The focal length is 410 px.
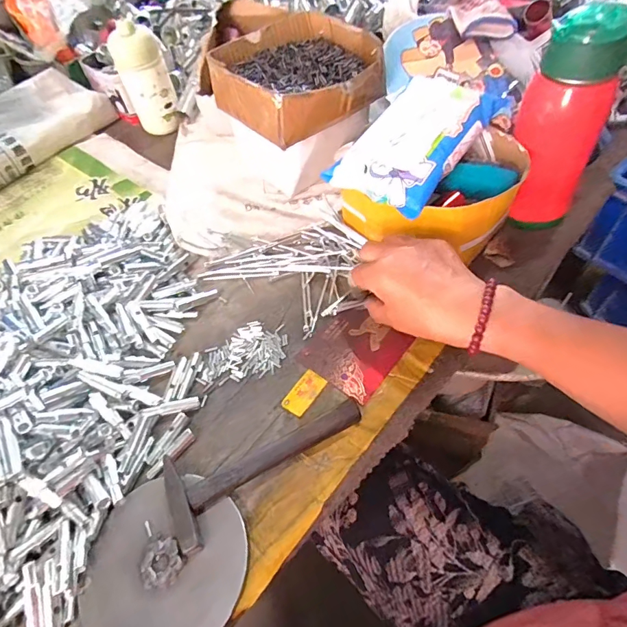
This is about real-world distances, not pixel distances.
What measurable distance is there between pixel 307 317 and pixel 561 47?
334 mm

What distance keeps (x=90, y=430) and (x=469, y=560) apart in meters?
0.389

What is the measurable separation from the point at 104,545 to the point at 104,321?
21.3 centimetres

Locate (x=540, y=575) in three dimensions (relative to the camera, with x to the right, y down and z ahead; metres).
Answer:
(0.222, 0.257, 0.405)

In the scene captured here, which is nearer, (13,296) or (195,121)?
(13,296)

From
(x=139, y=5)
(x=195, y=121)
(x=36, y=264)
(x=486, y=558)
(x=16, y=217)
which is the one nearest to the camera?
(x=486, y=558)

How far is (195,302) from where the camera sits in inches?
18.46

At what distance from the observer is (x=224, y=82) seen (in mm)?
477

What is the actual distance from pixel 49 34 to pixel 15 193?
27.6 cm

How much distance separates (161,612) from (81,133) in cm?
66.9

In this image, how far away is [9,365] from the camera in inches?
15.32

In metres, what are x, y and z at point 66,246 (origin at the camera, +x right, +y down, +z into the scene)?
(-0.290, -0.078, 0.484)

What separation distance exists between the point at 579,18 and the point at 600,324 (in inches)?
10.19

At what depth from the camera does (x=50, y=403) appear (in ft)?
1.227

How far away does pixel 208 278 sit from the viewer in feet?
1.604

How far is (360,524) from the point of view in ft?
1.431

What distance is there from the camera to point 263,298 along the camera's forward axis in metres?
0.470

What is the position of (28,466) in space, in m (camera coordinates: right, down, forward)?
(-0.233, 0.125, 0.338)

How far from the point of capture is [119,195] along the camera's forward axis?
1.948ft

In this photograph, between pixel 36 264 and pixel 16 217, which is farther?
pixel 16 217

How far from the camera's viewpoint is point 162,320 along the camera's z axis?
0.448 metres

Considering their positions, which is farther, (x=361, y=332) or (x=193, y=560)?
(x=361, y=332)

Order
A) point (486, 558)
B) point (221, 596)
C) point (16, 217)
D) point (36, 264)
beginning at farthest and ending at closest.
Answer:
point (16, 217) > point (36, 264) > point (486, 558) > point (221, 596)
